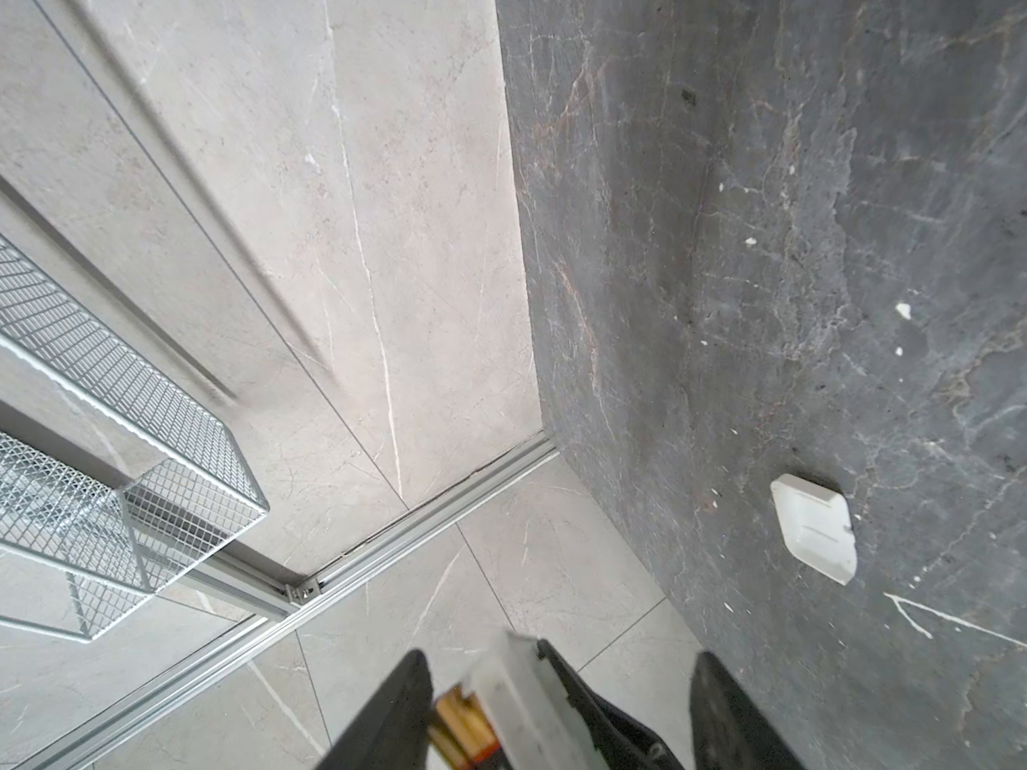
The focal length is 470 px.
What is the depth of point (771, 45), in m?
0.17
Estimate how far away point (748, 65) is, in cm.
17.7
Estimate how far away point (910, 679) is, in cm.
26.3
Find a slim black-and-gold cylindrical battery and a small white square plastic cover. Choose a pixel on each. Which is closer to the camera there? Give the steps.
Slim black-and-gold cylindrical battery: at (465, 731), depth ≈ 7.7 cm
Small white square plastic cover: at (815, 530), depth ≈ 25.8 cm
Depths: 7.7 < 25.8
Answer: slim black-and-gold cylindrical battery
